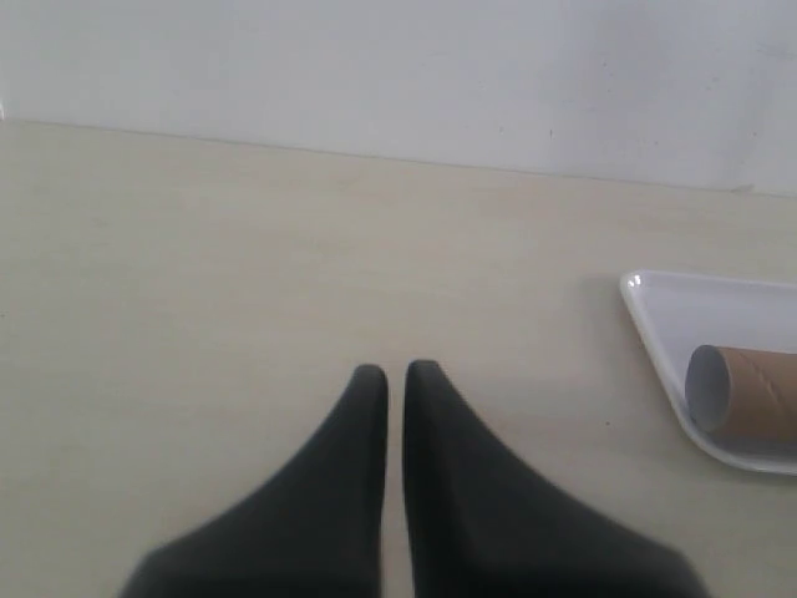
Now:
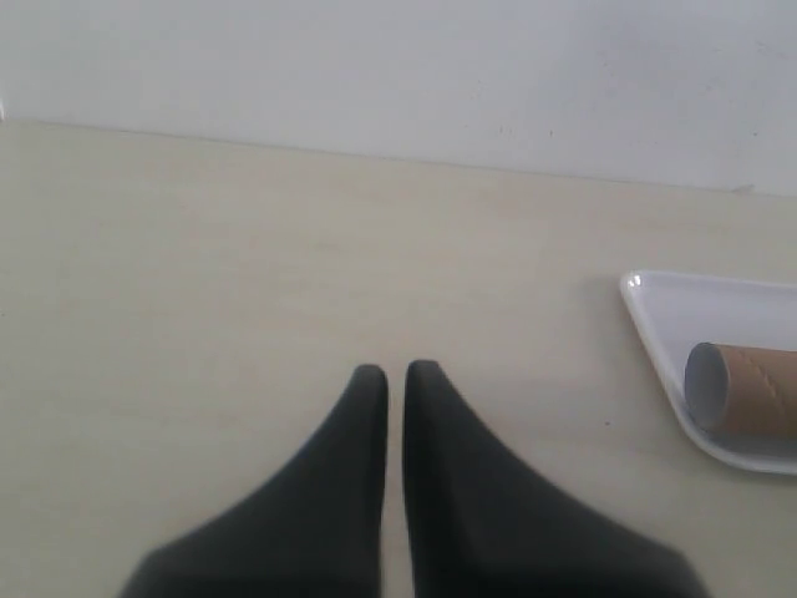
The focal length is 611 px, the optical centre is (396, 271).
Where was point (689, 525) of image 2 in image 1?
[689, 527]
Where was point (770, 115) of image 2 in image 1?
[771, 115]
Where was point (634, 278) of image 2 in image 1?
[634, 278]
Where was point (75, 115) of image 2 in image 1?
[73, 109]
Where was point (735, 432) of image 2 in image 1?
[736, 434]
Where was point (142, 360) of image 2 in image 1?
[140, 358]
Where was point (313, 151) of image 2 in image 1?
[312, 148]
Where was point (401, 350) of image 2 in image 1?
[401, 349]
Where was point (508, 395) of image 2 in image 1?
[508, 395]
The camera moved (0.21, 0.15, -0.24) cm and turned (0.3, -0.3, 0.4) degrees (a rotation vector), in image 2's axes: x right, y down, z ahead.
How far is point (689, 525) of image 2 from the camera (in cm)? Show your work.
Same point in image 1: (689, 527)
Lens distortion: small
Corrected for the turn = (689, 527) rotated by (-0.3, 0.3, -0.4) degrees = (695, 529)
Disparity in x = 695 − 689 = 6 px, too small to triangulate
Depth by eye ≈ 31.6 cm
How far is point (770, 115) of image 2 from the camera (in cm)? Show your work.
Same point in image 1: (771, 115)
Lens distortion: small
Corrected for the turn = (771, 115) rotated by (-0.3, 0.3, -0.4) degrees = (774, 115)
Disparity in x = 774 − 770 = 4 px, too small to triangulate
Depth by eye ≈ 63.4 cm
